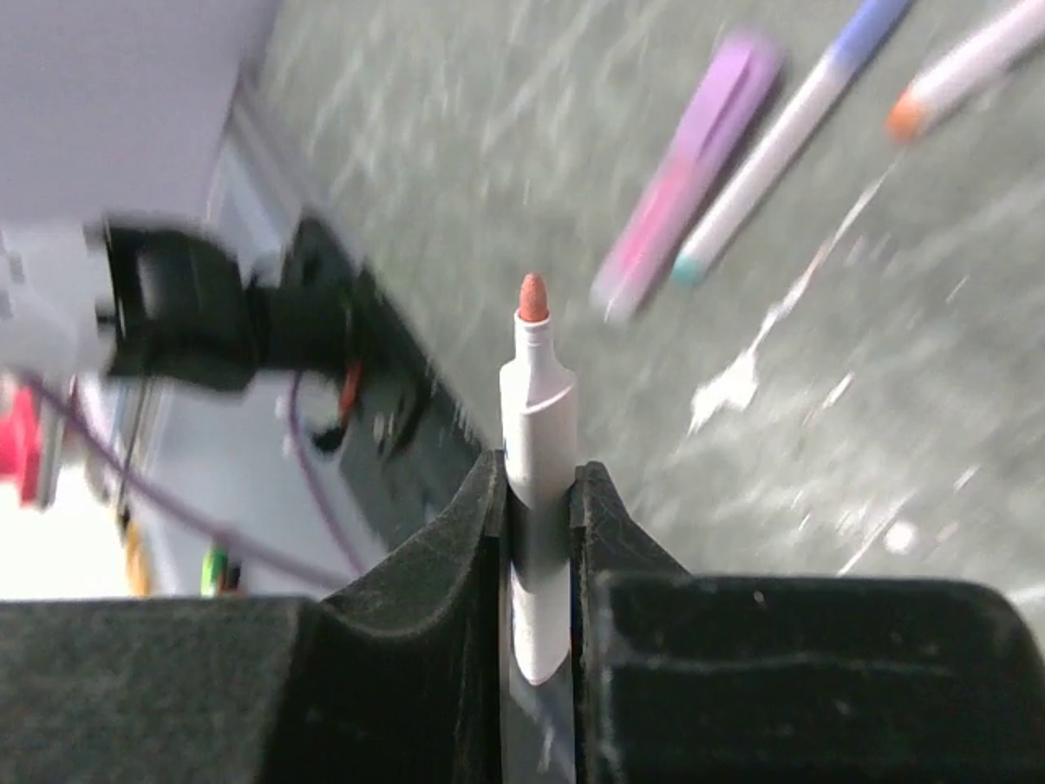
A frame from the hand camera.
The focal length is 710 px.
Q: depth of the white pen located at [536, 379]
Give it in centimetres. A rough figure will do.
A: 13 cm
Q: Give me the range from the camera to the blue-capped pen located at [859, 53]. Give it in centimetres. A rough figure will do.
A: 23 cm
Q: What's the distance to the pink highlighter located at [743, 72] from the camera position, in centimetres? A rough figure will do.
A: 25 cm
Q: How long would a straight line from the white pen located at [536, 379] to the blue-capped pen located at [859, 53] be, in centimetres? A rough figure will do.
A: 18 cm
